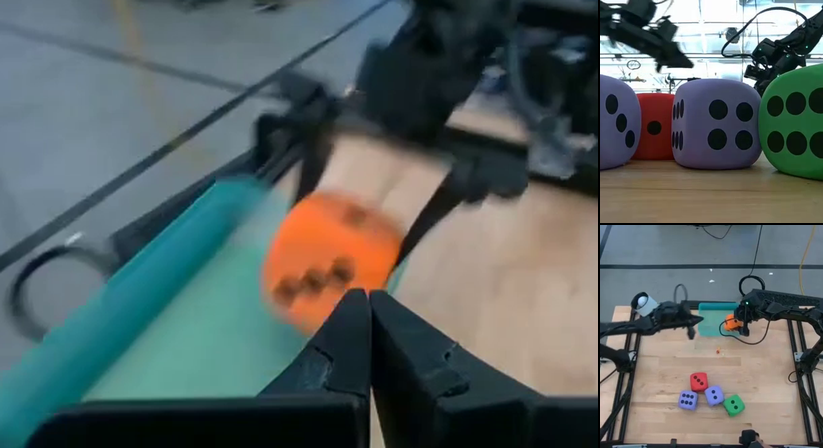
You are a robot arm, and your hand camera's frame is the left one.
- Please report the distance between the lens and the orange die at (330, 257). No need to be exact. Reply in plain English.
- Depth: 11 inches.
- Please report the distance between the lens and the surface at (10, 419). No need to be exact. Reply in plain English.
- Depth: 9 inches.
- Please report the distance between the lens and the surface at (426, 137). No need to be exact. Reply in plain English.
- Depth: 11 inches.
- Please report the distance between the lens and the surface at (114, 57). No need to be exact. Reply in plain English.
- Depth: 117 inches.
- Please report the distance between the lens and the surface at (159, 187). No need to be exact. Reply in plain English.
- Depth: 74 inches.
- Please report the distance between the lens and the surface at (356, 234). No need to be exact. Reply in plain English.
- Depth: 10 inches.
- Give the depth of the surface at (100, 15) relative to the camera. No need to be exact. Reply in plain English.
- 142 inches or so.
- distance the orange die at (330, 257) and the surface at (114, 57)
No need to be exact. Reply in plain English.
- My estimate is 125 inches.
